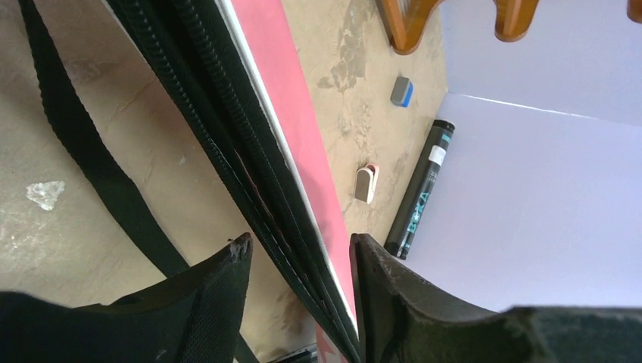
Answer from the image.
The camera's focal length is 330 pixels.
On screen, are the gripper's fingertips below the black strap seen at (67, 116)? Yes.
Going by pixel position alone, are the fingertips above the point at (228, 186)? No.
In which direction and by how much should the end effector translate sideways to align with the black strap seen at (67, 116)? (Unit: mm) Left by 130 mm.
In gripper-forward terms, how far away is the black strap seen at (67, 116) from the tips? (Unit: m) 0.061 m.
